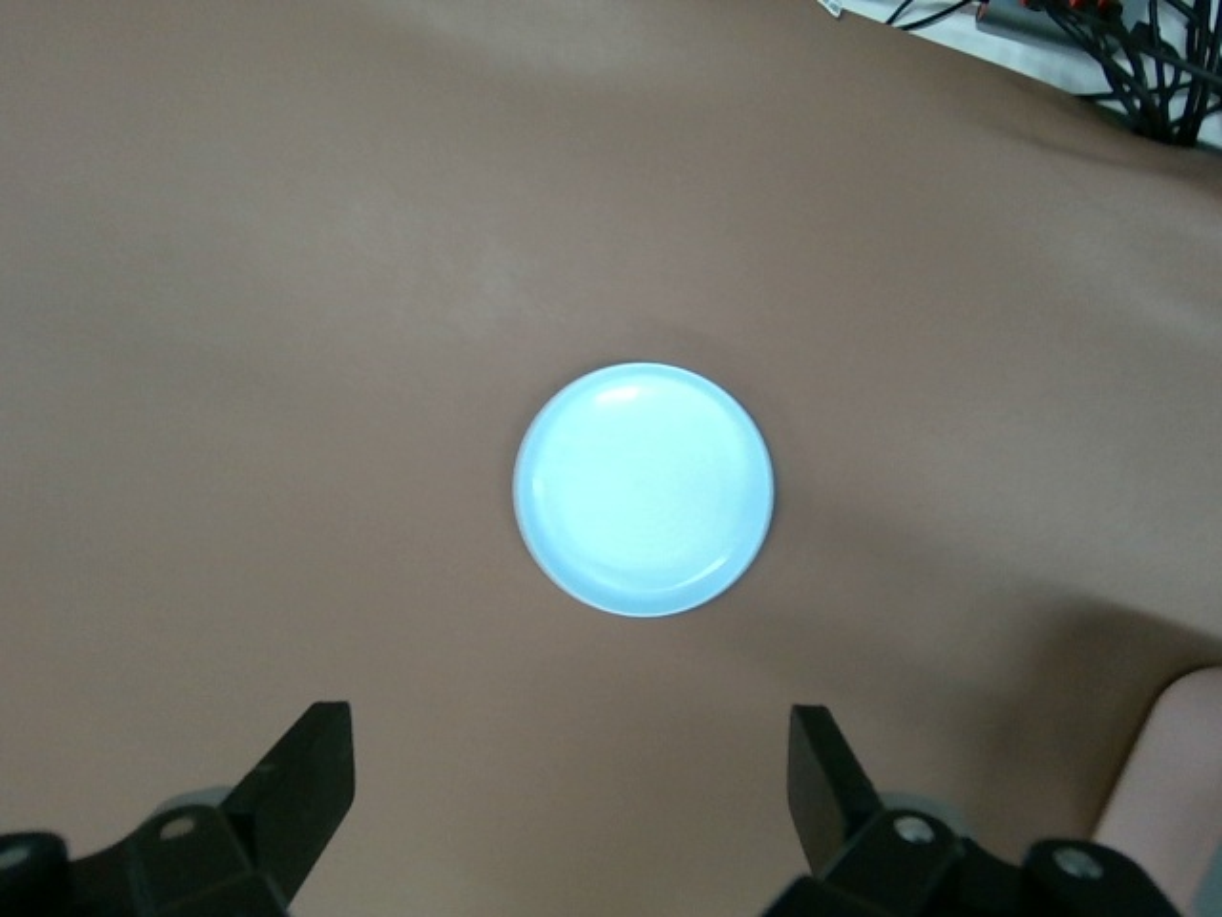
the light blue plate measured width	188 millimetres.
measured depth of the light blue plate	549 millimetres.
